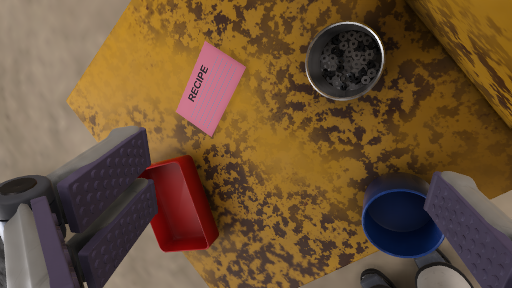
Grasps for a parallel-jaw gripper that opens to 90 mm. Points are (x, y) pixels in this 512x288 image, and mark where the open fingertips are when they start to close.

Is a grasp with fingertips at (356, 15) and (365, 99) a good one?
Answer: Yes

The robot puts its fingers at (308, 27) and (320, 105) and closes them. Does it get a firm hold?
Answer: No

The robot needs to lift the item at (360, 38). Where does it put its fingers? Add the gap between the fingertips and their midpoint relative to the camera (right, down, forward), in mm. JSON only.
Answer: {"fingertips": [[310, 41], [392, 56]], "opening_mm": 90, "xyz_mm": [104, -106, 328]}

